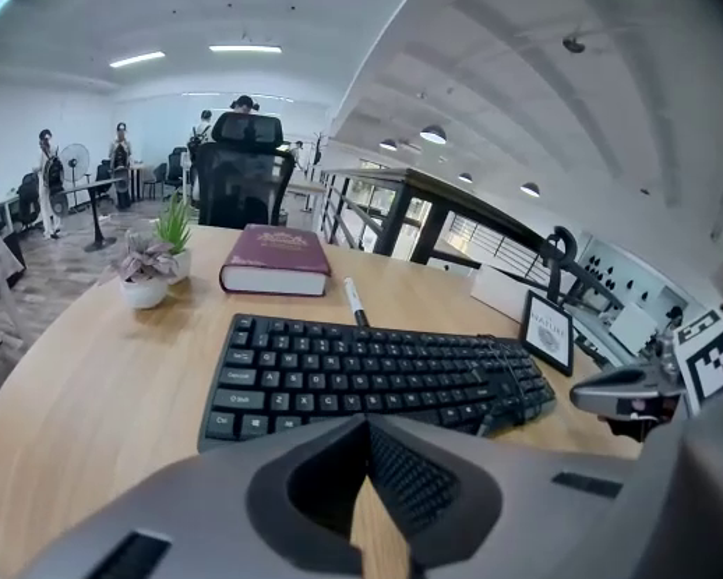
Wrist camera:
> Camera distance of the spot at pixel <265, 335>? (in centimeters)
18.1 centimeters.
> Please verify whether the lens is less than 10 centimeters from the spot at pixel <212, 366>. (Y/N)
N.
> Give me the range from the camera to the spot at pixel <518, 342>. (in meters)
0.311 meters.
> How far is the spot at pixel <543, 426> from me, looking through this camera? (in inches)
7.4 inches.
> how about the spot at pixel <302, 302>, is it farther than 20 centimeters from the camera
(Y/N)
Y.
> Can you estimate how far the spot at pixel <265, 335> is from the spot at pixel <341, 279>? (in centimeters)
23.2 centimeters.
